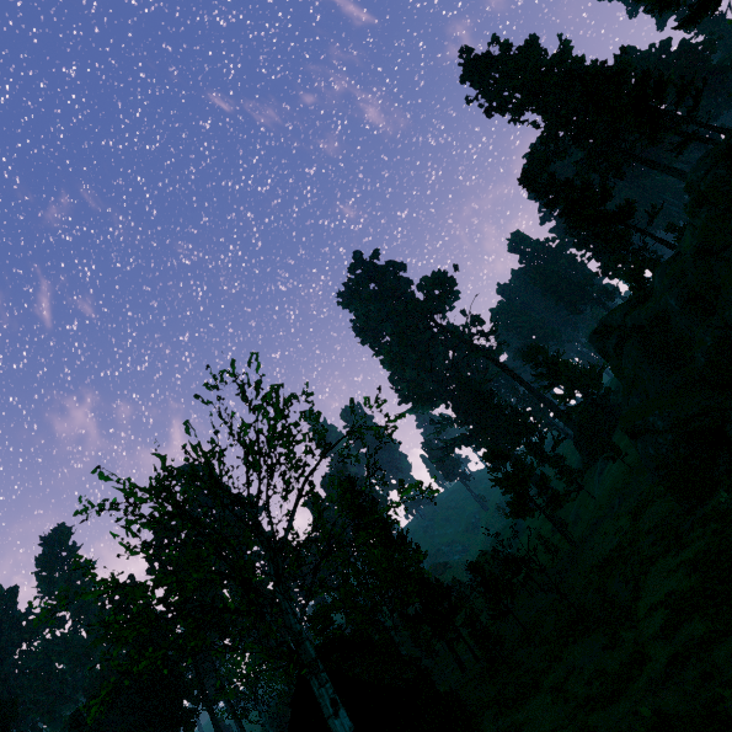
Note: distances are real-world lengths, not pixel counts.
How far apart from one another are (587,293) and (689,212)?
51.8 m

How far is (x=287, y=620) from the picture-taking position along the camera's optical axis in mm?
13193

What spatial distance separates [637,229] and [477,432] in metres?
44.3

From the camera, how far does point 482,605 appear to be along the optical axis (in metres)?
61.5

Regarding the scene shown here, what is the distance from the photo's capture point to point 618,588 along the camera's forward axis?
20.5m

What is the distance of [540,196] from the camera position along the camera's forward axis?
135ft

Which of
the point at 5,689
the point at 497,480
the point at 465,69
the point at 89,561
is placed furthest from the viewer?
the point at 5,689

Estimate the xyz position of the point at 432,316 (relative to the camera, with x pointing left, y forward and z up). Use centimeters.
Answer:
(-1229, 7405, 903)

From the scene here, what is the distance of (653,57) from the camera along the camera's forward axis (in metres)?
78.5

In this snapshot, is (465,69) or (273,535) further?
(465,69)

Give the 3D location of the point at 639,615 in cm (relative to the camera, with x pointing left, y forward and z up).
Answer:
(-1136, 1640, -1044)

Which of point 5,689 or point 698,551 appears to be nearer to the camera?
point 698,551

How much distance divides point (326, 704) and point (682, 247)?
38.7 metres

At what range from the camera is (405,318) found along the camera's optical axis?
71844 mm

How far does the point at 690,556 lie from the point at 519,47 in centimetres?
6218

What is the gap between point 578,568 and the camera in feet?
107

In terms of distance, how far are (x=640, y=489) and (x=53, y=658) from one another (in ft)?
350

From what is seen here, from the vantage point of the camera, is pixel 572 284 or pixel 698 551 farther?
pixel 572 284

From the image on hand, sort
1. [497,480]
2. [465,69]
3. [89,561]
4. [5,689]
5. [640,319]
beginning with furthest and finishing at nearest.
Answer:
[5,689] → [465,69] → [497,480] → [640,319] → [89,561]

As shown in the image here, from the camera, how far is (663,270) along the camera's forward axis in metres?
32.7

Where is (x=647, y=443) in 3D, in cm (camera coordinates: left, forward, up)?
(-1508, 2138, -420)

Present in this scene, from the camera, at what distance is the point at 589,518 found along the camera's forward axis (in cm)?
3798

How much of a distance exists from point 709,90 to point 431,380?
73.9m
